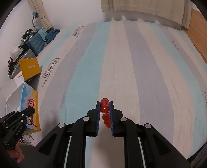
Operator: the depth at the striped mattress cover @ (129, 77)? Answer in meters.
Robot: 0.33 meters
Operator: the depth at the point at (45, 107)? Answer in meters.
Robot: 0.29 meters
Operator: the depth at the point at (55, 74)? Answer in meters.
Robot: 0.40 meters
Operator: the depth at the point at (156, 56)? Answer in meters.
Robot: 0.39 meters
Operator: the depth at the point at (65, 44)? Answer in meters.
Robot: 0.62 meters
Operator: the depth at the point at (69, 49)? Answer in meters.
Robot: 0.56 meters
